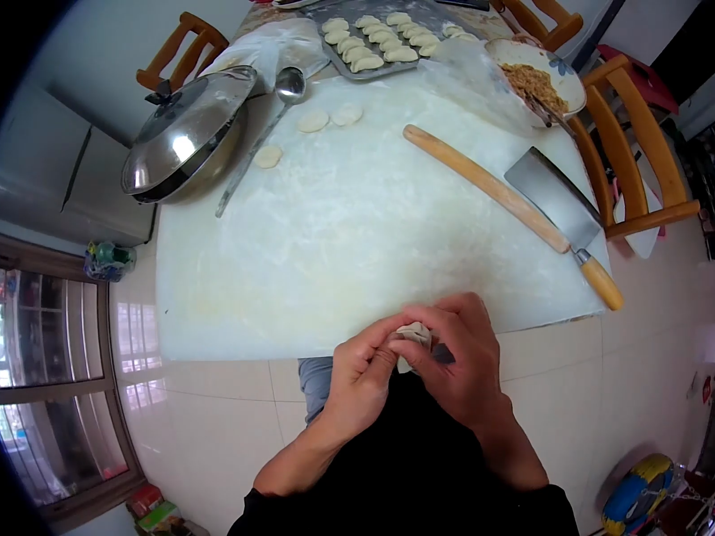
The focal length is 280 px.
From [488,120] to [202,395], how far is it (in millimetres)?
1659

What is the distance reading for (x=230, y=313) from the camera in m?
0.37

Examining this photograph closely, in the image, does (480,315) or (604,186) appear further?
(604,186)

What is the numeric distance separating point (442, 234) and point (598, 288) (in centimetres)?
24.5

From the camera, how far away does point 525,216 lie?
31.4 cm

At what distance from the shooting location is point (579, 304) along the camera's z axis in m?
0.29

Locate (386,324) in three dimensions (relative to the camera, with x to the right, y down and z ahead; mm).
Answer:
(29, 57, 271)

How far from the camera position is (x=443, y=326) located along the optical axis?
0.23 m

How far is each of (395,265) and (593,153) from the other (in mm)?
608

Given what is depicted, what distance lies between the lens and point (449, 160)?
34.4 centimetres

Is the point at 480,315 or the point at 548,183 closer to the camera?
the point at 480,315

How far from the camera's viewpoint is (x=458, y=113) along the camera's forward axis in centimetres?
37.3

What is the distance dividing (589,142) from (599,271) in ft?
1.47

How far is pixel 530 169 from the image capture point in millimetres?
336

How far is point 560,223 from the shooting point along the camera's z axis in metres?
0.31

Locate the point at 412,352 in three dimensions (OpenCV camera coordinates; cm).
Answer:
(5.1, 8.0, 24.5)

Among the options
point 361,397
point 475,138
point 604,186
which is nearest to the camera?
point 361,397

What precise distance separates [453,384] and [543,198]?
11.57 inches

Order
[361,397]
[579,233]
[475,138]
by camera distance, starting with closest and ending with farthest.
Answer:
[361,397] → [579,233] → [475,138]

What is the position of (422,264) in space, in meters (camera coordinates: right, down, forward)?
(0.082, -0.004, 0.342)

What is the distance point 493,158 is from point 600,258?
0.23 meters

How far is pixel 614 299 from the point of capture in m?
0.26

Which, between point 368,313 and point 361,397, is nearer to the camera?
point 361,397
